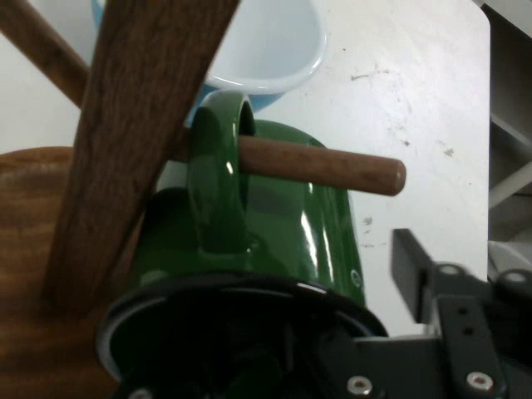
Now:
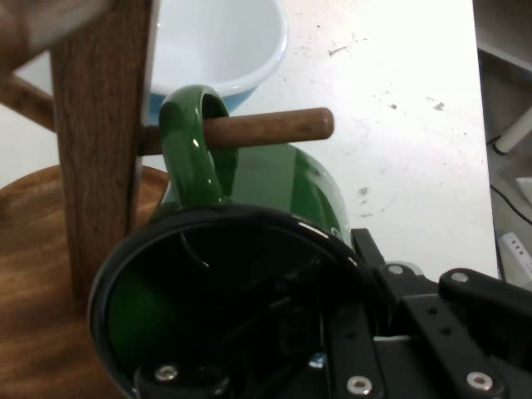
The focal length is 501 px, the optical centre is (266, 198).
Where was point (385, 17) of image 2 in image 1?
[408, 56]
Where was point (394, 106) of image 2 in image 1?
[407, 143]
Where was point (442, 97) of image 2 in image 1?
[453, 144]
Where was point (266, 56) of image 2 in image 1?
[301, 63]
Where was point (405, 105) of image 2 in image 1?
[417, 144]
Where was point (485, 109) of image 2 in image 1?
hidden
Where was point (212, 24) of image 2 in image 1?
[246, 22]
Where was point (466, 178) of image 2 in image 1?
[467, 228]
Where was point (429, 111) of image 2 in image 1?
[439, 155]
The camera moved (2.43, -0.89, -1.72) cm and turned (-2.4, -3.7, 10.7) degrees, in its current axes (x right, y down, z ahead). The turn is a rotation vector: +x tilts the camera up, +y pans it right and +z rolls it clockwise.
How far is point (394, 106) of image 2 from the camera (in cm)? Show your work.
In image 1: (407, 143)
Lens distortion: small
Corrected for the turn = (407, 143) rotated by (2.4, 3.7, -10.7) degrees = (428, 91)
Disparity in x = 428 - 394 = 34 px
Pixels from centre = 428 - 266 = 162 px
Depth = (focal length * move right - pixels from centre * move ahead) / disparity = (501 * 2.43 - 162 * (-1.72)) / 34 = (1217.43 - (-278.64)) / 34 = 1496.07 / 34 = 44.0 cm
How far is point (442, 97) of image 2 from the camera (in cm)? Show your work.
In image 1: (453, 144)
Lens distortion: small
Corrected for the turn = (453, 144) rotated by (2.4, 3.7, -10.7) degrees = (476, 83)
Disparity in x = 476 - 442 = 34 px
Pixels from centre = 476 - 266 = 210 px
Depth = (focal length * move right - pixels from centre * move ahead) / disparity = (501 * 2.43 - 210 * (-1.72)) / 34 = (1217.43 - (-361.2)) / 34 = 1578.63 / 34 = 46.4 cm
